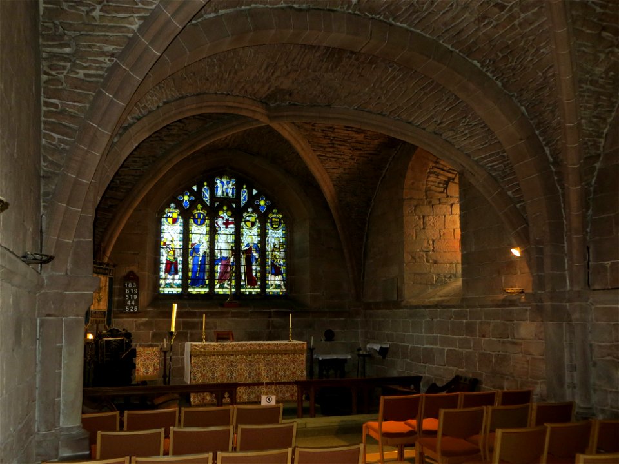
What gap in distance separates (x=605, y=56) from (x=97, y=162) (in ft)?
17.4

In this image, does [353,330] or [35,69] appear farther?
[353,330]

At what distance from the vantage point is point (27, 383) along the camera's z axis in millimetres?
4742

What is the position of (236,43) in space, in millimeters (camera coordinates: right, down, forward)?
(-763, -1983, 6535)

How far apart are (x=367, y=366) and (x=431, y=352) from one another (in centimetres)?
266

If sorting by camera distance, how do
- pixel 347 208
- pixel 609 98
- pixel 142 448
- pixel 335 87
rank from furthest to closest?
pixel 347 208 > pixel 335 87 > pixel 609 98 > pixel 142 448

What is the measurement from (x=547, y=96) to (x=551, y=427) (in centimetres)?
405

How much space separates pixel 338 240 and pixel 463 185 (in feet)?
13.6

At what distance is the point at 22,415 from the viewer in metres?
4.52

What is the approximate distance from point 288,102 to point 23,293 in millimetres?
5320

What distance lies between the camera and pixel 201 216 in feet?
42.5

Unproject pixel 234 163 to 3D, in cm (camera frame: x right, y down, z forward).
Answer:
(-156, -143, 1292)

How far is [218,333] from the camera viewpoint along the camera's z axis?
10.2 meters

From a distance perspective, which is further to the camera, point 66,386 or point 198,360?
point 198,360

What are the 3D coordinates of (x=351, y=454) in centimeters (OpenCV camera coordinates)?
(27, 142, 398)

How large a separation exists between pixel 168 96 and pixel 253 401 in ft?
14.7

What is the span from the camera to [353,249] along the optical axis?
1281 centimetres

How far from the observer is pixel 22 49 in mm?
4352

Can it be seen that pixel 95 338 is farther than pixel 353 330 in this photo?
No

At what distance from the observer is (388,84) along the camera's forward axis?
812cm

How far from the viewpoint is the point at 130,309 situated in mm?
11375

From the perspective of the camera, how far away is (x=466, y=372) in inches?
368

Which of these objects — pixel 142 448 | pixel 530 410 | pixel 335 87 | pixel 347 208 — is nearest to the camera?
pixel 142 448
